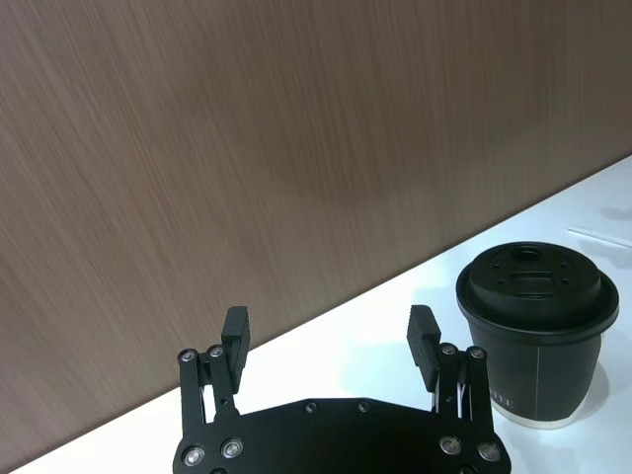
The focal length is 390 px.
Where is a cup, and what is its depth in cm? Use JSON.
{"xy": [538, 305], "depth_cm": 21.5}
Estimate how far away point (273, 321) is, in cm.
41.9
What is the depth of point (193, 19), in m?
0.304
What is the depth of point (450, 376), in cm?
15.0
